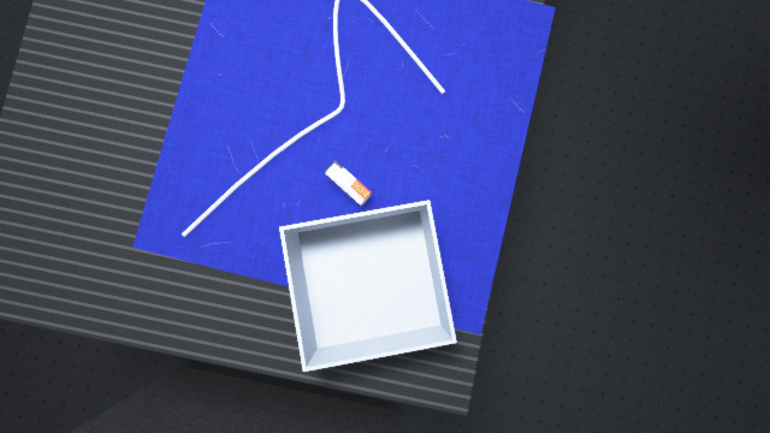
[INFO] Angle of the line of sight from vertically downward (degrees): 4
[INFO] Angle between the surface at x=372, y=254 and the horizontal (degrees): 0
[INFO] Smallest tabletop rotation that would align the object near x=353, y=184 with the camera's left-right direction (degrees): 42
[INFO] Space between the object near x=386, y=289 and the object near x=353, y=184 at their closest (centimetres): 1.3
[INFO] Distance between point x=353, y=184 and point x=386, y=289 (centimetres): 12.7
